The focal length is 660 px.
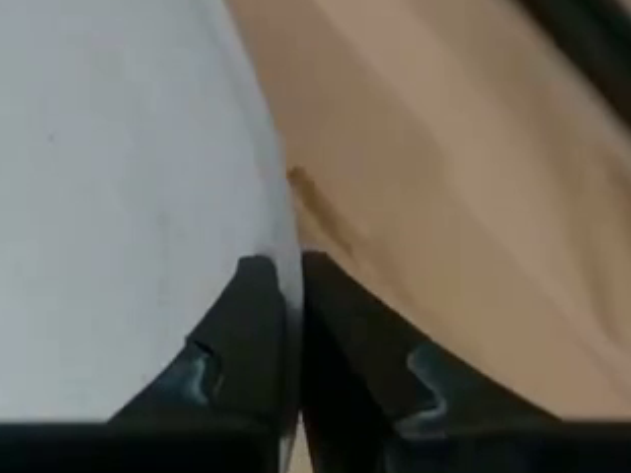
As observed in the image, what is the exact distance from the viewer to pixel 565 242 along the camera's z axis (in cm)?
26.3

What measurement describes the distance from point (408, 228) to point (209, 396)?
202mm

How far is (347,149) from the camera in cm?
25.2

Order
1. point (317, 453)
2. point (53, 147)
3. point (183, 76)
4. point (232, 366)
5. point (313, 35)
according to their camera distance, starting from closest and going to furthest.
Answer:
point (232, 366)
point (317, 453)
point (183, 76)
point (53, 147)
point (313, 35)

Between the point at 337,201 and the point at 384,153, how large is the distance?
0.03m

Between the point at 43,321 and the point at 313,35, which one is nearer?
the point at 43,321

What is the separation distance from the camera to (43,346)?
0.14 m

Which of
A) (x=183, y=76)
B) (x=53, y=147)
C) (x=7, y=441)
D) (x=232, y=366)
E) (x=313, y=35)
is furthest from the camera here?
(x=313, y=35)

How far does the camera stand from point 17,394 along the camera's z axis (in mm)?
149

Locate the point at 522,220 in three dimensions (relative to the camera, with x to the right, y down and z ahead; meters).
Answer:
(0.076, -0.007, 0.260)

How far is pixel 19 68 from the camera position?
0.422 ft

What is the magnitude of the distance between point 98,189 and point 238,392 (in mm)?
82

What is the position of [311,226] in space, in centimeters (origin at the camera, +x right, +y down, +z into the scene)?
(-0.2, -0.4, 25.6)

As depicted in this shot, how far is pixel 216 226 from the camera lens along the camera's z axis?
0.12 m

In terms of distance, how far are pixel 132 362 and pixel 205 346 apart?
0.07 meters

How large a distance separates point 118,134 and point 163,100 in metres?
0.01

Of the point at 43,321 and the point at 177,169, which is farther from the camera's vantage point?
the point at 43,321

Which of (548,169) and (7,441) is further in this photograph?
(548,169)

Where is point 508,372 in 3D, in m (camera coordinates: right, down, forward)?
(0.073, 0.052, 0.271)

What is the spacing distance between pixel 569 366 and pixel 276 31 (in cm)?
16.9

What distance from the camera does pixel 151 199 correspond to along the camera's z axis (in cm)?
12.8

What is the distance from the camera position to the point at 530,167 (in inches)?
10.11

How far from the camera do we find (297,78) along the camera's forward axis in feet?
0.81
